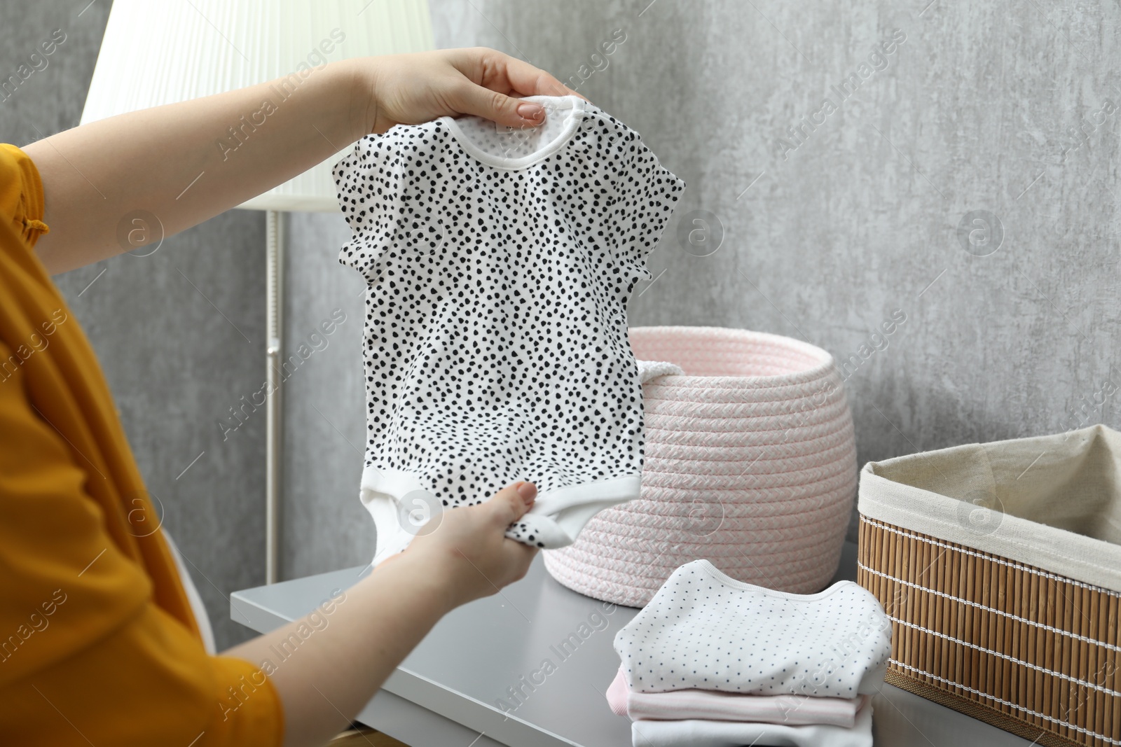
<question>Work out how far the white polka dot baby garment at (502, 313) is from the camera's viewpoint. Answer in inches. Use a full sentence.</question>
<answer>The depth of the white polka dot baby garment at (502, 313) is 40.3 inches.</answer>
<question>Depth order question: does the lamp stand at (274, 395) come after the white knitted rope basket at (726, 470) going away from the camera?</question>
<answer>Yes</answer>
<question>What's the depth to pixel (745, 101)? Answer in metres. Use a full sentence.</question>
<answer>In this image, the depth of pixel (745, 101) is roughly 1.397 metres.</answer>
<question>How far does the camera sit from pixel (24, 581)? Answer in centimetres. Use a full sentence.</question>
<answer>Pixel (24, 581) sits 69.0 centimetres from the camera.</answer>
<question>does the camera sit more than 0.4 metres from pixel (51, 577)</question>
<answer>Yes</answer>
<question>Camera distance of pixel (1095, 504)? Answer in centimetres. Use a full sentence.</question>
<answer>Seen from the camera, pixel (1095, 504) lies at a depth of 114.8 centimetres.</answer>
